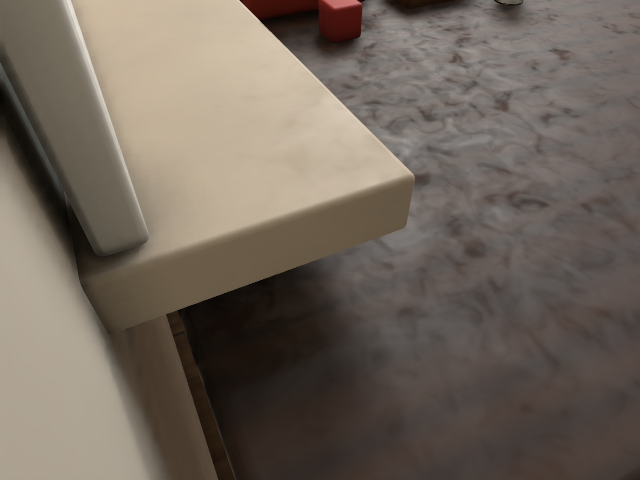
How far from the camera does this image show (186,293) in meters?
0.287

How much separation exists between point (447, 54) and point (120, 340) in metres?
0.584

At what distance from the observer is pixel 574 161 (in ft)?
1.655

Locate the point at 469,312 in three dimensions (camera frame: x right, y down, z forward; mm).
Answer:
(116, 56, 369)

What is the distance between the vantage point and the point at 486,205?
45.6cm

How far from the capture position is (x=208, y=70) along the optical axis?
413 mm

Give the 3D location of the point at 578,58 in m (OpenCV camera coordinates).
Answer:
(0.364, -0.256, 0.673)

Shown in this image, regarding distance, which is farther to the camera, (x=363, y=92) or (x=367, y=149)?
(x=363, y=92)

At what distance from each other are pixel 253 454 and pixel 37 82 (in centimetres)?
23.3

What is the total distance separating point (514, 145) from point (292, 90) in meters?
0.273

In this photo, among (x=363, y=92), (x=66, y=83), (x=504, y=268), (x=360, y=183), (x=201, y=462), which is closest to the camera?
(x=66, y=83)

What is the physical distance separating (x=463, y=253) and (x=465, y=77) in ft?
1.065

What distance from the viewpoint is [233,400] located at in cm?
31.9

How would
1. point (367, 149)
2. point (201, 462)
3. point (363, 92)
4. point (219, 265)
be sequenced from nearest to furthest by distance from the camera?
point (219, 265), point (367, 149), point (363, 92), point (201, 462)

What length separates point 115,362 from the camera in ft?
0.892

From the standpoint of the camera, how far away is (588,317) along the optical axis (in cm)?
36.6

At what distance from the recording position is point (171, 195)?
29.7cm

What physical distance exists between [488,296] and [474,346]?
1.99 inches

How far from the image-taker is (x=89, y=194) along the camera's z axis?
0.233m

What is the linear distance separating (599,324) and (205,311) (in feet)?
0.986

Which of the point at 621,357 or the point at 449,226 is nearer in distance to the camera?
the point at 621,357

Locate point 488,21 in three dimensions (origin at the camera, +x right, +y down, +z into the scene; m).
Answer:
(0.270, -0.350, 0.764)

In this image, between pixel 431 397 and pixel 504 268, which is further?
pixel 504 268
